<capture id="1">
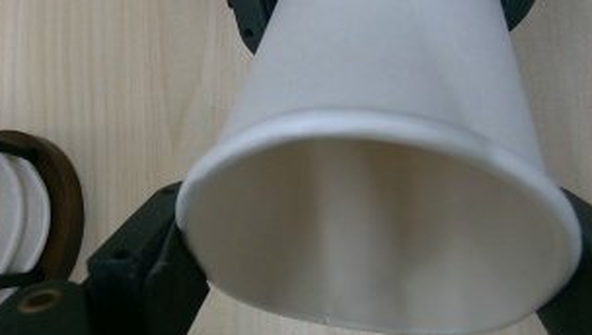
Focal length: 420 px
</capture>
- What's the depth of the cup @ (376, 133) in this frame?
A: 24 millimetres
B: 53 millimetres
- B: 53 millimetres
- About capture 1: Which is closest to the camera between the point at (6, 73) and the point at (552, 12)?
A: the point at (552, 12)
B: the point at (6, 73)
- A: the point at (552, 12)
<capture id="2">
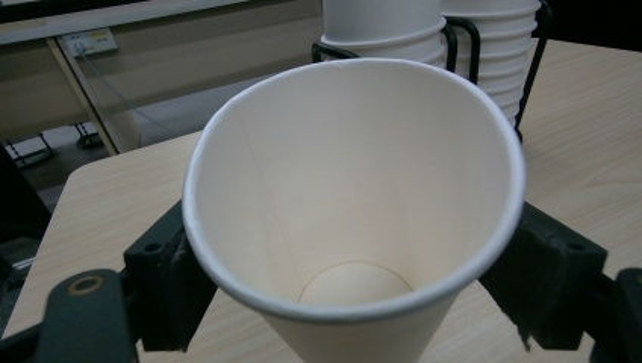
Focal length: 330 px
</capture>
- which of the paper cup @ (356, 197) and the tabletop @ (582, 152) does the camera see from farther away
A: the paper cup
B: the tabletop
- B: the tabletop
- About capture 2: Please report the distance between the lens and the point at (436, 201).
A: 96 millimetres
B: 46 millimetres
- A: 96 millimetres
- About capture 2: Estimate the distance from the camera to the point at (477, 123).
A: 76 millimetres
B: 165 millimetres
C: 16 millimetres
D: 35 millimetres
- A: 76 millimetres
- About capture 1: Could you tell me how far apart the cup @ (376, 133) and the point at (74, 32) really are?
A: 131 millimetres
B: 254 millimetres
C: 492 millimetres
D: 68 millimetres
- B: 254 millimetres
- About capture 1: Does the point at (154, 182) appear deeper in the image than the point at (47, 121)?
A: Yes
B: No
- B: No
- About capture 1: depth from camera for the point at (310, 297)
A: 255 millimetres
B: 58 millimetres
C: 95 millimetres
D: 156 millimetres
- C: 95 millimetres
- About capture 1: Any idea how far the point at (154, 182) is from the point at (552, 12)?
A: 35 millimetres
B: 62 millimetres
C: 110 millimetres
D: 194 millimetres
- D: 194 millimetres
